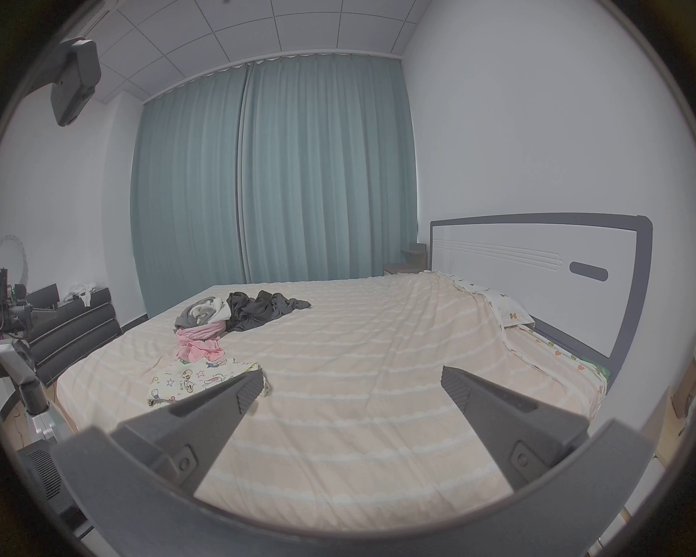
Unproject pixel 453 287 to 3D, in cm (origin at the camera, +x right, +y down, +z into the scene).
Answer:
(51.5, 3.9, 83.4)

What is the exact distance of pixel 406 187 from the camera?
1721 millimetres

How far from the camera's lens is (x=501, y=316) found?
0.61m

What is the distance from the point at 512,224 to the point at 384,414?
0.95 meters

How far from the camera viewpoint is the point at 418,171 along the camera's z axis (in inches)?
64.30

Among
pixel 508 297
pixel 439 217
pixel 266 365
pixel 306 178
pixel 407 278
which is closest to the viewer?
pixel 266 365

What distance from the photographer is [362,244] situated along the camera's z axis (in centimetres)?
177.8

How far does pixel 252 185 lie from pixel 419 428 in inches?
79.75

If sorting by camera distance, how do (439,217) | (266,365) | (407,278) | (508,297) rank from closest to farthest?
(266,365) < (508,297) < (407,278) < (439,217)

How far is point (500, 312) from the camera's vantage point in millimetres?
610

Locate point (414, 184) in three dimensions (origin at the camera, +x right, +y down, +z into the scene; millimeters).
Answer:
(678, -951, 1709)

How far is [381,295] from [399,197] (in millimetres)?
1167

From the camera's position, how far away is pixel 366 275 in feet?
6.07

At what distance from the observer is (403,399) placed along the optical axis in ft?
1.17

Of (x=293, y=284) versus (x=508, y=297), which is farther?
(x=293, y=284)

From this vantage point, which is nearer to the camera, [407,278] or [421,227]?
[407,278]

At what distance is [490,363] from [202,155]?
8.507 feet

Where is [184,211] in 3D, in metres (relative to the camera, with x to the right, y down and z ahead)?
(-1.702, -0.703, 1.508)

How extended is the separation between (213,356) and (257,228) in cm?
138.8

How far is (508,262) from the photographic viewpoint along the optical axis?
2.395 feet

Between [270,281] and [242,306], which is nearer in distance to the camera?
[242,306]

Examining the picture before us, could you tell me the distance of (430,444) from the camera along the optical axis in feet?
0.83

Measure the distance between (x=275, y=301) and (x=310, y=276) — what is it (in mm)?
910
